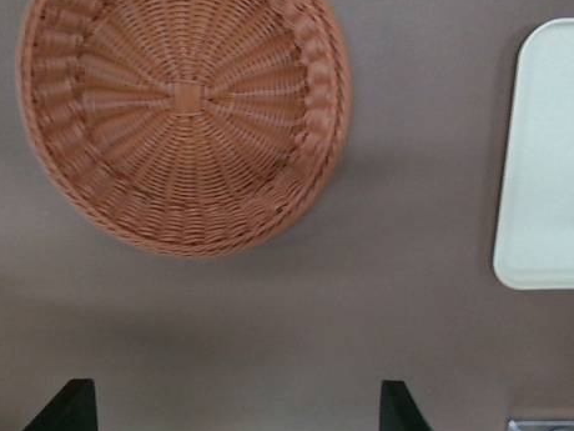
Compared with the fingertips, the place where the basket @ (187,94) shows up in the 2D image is higher.
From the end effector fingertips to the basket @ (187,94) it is 35.9 cm.
